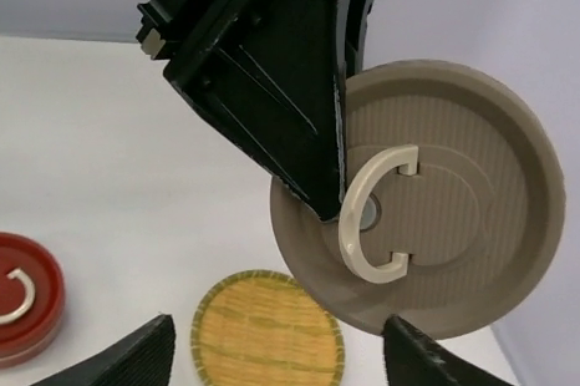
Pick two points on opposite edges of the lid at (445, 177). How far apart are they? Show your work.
Actual size: about 11.2 cm
Endpoints: (341, 318), (509, 92)
Apparent size = sqrt((509 - 341)^2 + (318 - 92)^2) = 282 px
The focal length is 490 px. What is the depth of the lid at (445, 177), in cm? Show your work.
Distance from the camera = focal length * actual size / apparent size = 490 * 11.2 / 282 = 19.5 cm
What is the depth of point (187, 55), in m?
0.173
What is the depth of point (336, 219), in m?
0.202
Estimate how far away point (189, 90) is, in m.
0.181
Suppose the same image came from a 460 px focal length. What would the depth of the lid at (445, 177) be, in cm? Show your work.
Distance from the camera = focal length * actual size / apparent size = 460 * 11.2 / 282 = 18.3 cm
